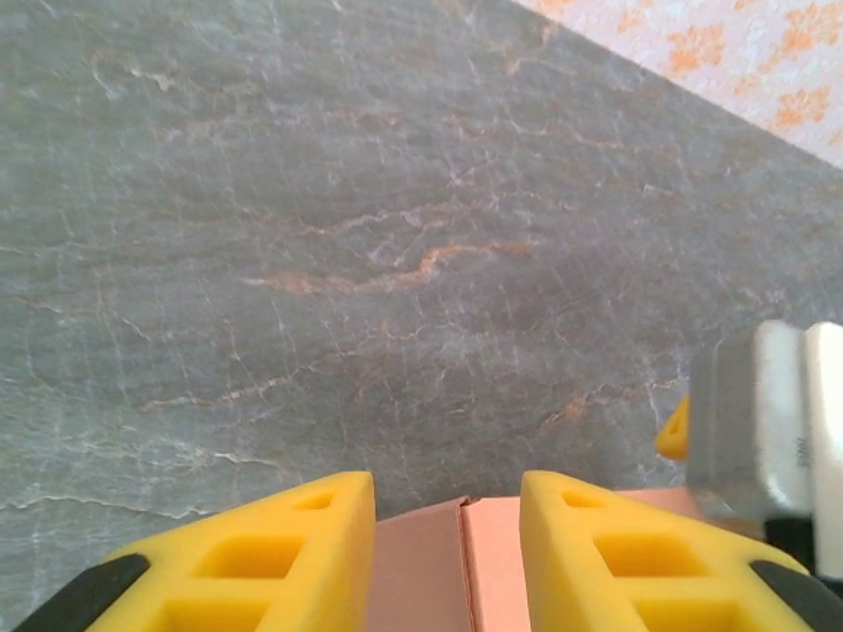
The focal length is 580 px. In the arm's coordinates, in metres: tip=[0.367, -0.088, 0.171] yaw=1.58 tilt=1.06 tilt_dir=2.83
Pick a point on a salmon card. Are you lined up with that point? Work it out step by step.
Salmon card: pixel (462, 577)
Going straight down, the gripper lands at: (249, 566)
Gap right in the picture ≈ 0.036 m
Gap up in the picture ≈ -0.007 m
Picture right, in the arm's axes = (cos(yaw), sin(yaw)) = (cos(1.58), sin(1.58)) = (-0.009, 1.000)
Picture up, in the arm's axes = (-sin(yaw), cos(yaw)) = (-1.000, -0.009)
Move = gap right · picture right + gap up · picture up = 0.036 · (-0.009, 1.000) + (-0.007) · (-1.000, -0.009) = (0.007, 0.036) m
Goal = tip + move = (0.367, -0.088) + (0.007, 0.036) = (0.374, -0.052) m
Distance to move = √(0.007² + 0.036²) = 0.037 m
Lined up (within 0.02 m)? 0.037 ≥ 0.02, so no
